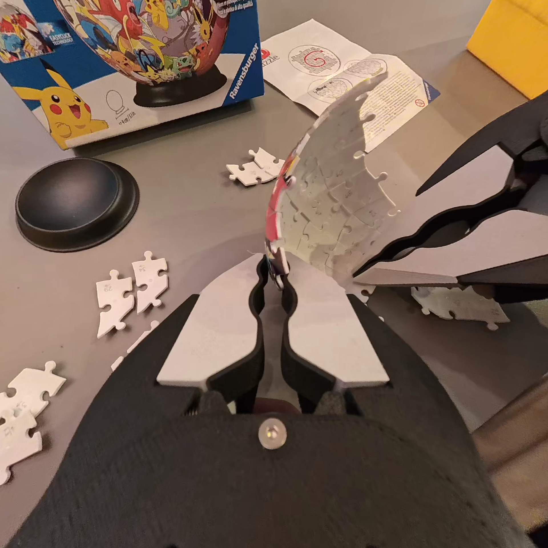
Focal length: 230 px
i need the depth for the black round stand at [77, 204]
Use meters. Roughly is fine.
0.17 m
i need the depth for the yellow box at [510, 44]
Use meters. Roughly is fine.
0.27 m
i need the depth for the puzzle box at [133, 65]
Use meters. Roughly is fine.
0.18 m
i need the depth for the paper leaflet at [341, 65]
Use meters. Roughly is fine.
0.28 m
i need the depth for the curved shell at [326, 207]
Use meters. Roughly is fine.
0.16 m
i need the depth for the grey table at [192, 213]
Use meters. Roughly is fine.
0.19 m
